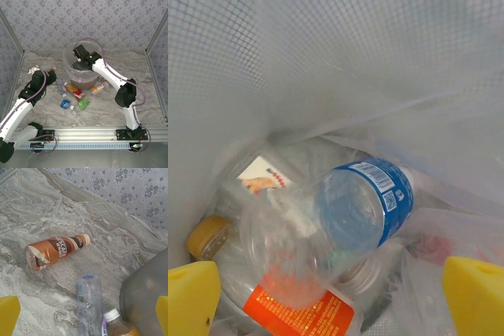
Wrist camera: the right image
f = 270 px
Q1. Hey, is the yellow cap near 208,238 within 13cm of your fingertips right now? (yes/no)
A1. no

